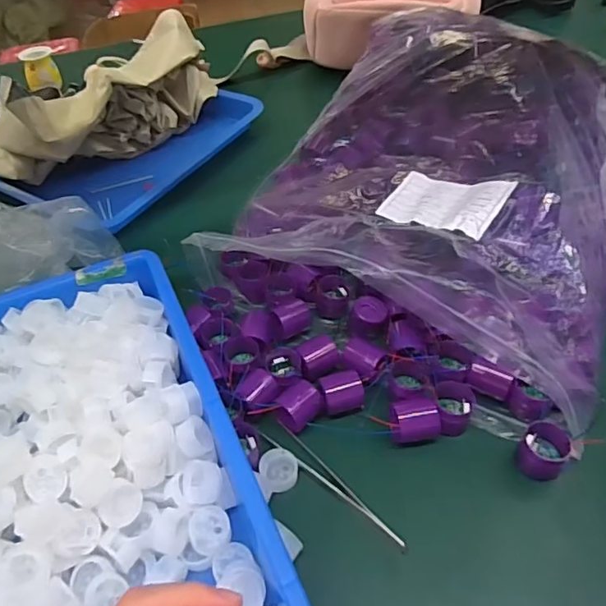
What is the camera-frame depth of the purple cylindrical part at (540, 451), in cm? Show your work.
Edge pixels: (543, 420), (543, 482)
Actual span across the line of sight ≈ 4.3 cm
Span in the image = 482 − 420 = 62 px
Focal length ≈ 540 px
Distance = focal length × actual span / span in the image = 540 × 4.3 / 62 = 37.5 cm
